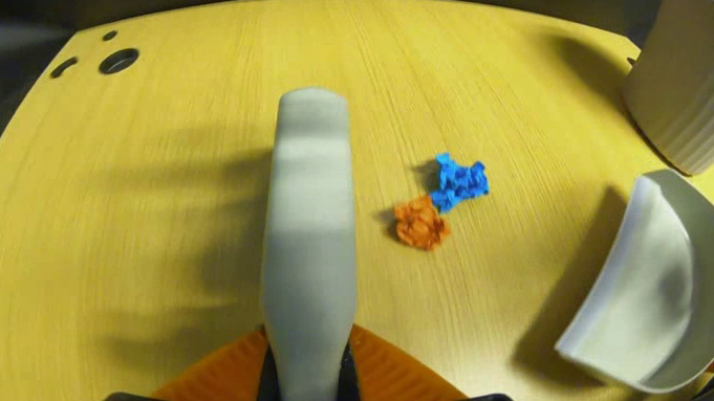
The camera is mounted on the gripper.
<question>Work out how far the round yellow wood-grain desktop at pixel x=74, y=234 is from the pale grey plastic broom at pixel x=310, y=213. Use a full sentence.</question>
<answer>The distance of the round yellow wood-grain desktop at pixel x=74, y=234 from the pale grey plastic broom at pixel x=310, y=213 is about 20.0 centimeters.</answer>
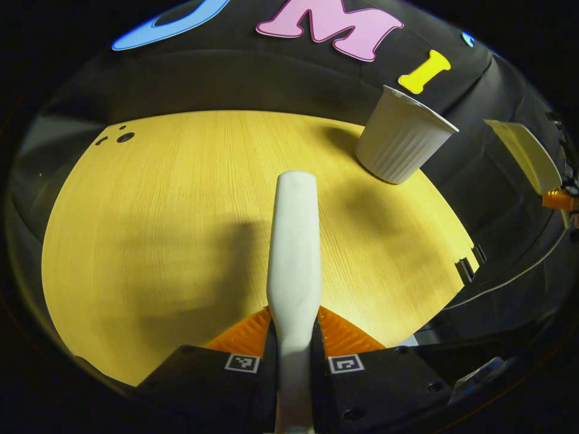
<question>Work out how far the bin at pixel x=401, y=147 is from the round yellow wooden table at pixel x=178, y=223. Use a full sentence.</question>
<answer>The distance of the bin at pixel x=401, y=147 from the round yellow wooden table at pixel x=178, y=223 is about 44.3 centimeters.</answer>
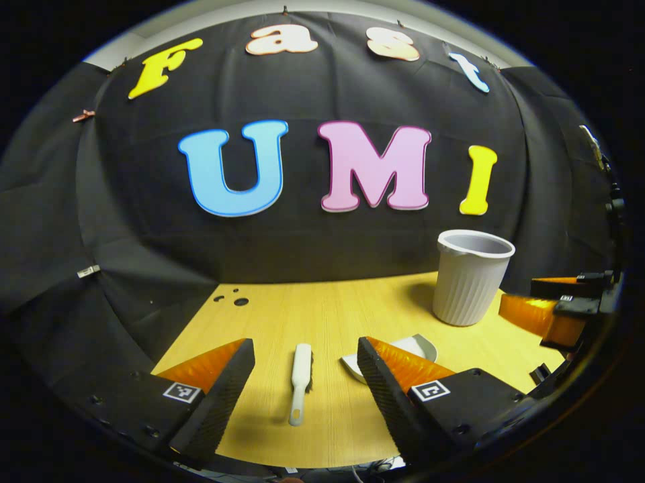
<question>Work out how far the wooden desktop at pixel x=313, y=315 is from the small white broom at pixel x=301, y=380. Use a full sentence.</question>
<answer>The distance of the wooden desktop at pixel x=313, y=315 from the small white broom at pixel x=301, y=380 is about 27.9 centimeters.</answer>
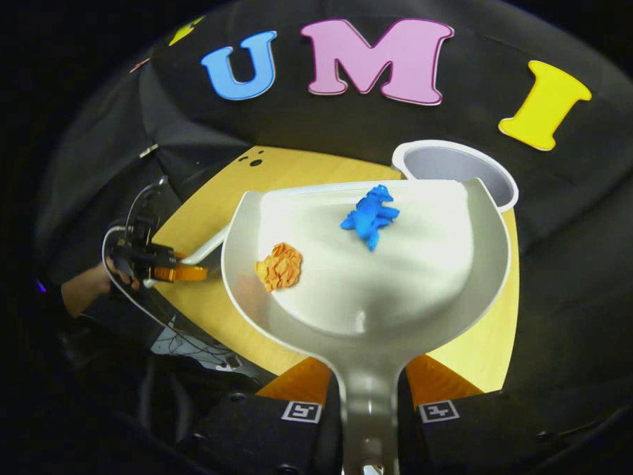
<question>Work out how far the white dustpan at pixel x=402, y=271 is from the orange wad at pixel x=279, y=266. Use a full sentence.</question>
<answer>The distance of the white dustpan at pixel x=402, y=271 from the orange wad at pixel x=279, y=266 is about 9.2 centimeters.</answer>
